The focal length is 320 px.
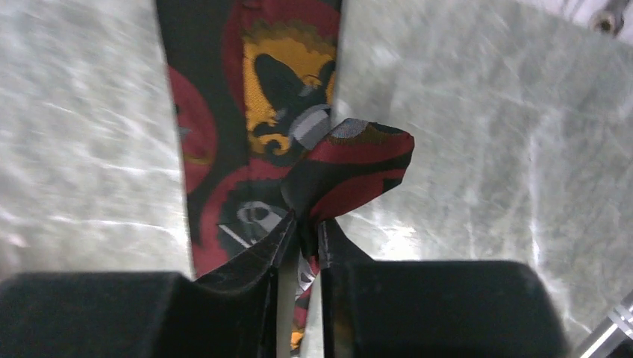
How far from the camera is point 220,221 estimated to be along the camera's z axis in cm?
16.5

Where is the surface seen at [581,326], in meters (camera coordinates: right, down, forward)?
(0.138, 0.079, 0.170)

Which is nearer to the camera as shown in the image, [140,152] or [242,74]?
[242,74]

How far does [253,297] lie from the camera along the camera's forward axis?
6.1 centimetres

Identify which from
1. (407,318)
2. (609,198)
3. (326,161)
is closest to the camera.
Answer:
(407,318)

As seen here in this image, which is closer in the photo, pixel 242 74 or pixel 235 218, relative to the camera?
pixel 242 74

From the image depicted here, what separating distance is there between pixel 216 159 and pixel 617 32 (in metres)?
0.183

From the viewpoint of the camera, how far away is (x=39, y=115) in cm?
15.5

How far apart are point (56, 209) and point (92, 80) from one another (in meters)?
0.079

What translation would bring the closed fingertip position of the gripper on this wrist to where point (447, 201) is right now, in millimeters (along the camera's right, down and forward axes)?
(64, -8, 2)

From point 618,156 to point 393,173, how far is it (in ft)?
0.324

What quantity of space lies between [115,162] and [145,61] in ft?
0.179

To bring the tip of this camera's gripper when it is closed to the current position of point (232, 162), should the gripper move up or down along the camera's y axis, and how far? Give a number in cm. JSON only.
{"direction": "up", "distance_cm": 2.6}

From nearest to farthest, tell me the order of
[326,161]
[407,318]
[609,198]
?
[407,318] → [326,161] → [609,198]

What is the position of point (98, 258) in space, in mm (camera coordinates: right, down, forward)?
(-129, 47, 185)

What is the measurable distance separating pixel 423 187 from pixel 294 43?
85 mm

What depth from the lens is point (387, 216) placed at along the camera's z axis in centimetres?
15.7

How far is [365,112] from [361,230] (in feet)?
0.192

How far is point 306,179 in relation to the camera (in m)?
0.127

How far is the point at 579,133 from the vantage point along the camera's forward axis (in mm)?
135

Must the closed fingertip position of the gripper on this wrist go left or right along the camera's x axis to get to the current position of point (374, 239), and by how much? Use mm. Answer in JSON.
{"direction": "right", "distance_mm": 32}

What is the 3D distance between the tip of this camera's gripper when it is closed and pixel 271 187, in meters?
0.024

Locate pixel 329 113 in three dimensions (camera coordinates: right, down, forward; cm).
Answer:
(0.3, -2.8, 14.0)

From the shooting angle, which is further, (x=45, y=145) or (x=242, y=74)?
(x=45, y=145)

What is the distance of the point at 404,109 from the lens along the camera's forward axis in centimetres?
13.8

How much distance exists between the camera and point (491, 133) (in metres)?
0.138

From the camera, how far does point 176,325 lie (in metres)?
0.037
